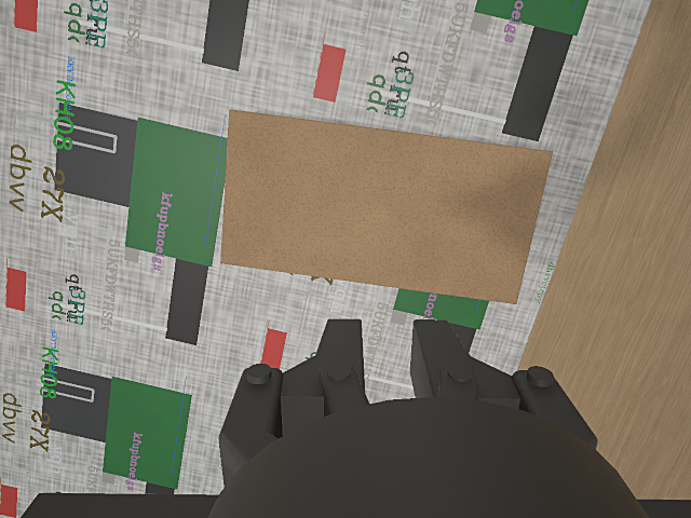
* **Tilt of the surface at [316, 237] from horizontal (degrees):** 0
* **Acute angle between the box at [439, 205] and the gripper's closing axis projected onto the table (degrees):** 7
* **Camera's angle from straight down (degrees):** 15
